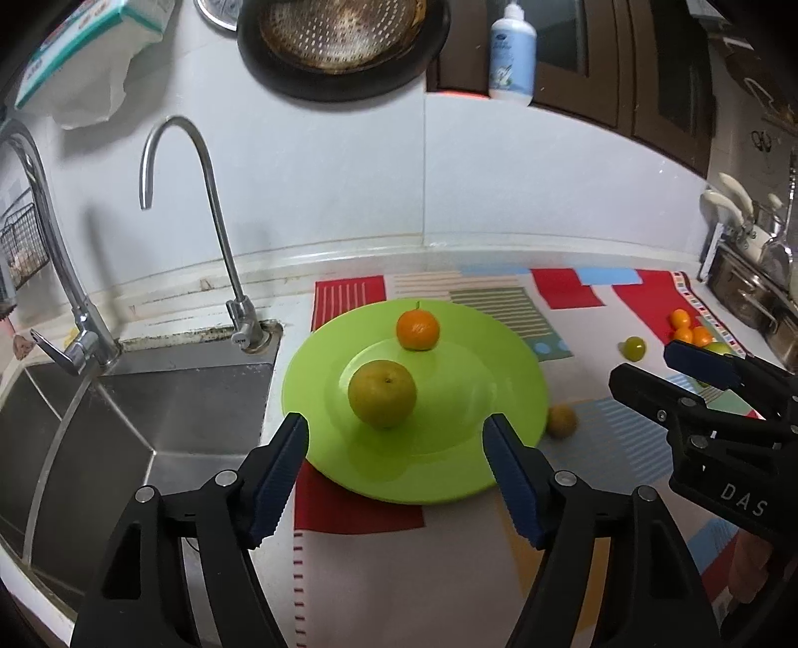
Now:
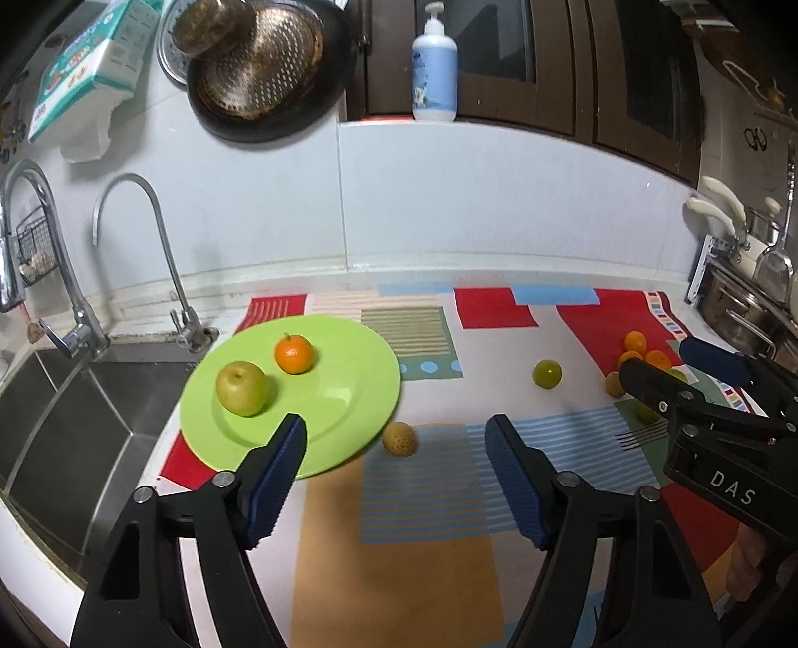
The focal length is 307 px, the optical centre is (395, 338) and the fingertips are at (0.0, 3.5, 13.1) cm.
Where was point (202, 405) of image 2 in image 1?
[316, 412]
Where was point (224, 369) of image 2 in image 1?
[359, 371]
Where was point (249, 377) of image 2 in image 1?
[399, 381]
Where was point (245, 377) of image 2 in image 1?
[395, 381]
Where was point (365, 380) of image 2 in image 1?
[501, 364]
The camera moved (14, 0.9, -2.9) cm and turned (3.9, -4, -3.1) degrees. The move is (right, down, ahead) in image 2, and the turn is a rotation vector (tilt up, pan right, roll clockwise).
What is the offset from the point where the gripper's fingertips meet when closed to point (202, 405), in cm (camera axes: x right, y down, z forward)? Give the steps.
In image 1: (316, 412)
Lens distortion: too large to triangulate
Depth by eye ≈ 25.0 cm
Right of the camera ≈ -18.7 cm
Down from the camera ≈ 6.4 cm
Offset = (right, down, depth) − fingertips = (-18.7, 6.4, 25.0) − (0.0, 3.5, 13.1) = (-18.7, 2.9, 11.9) cm
Between the fingers? no
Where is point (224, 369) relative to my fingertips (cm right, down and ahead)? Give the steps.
In image 1: (359, 371)
Lens distortion: too large to triangulate
Depth by eye ≈ 23.7 cm
Right of the camera ≈ -14.9 cm
Down from the camera ≈ 2.6 cm
Offset = (right, down, depth) − fingertips = (-14.9, 2.6, 23.7) − (0.0, 3.5, 13.1) = (-14.9, -0.9, 10.6) cm
Between the fingers? no
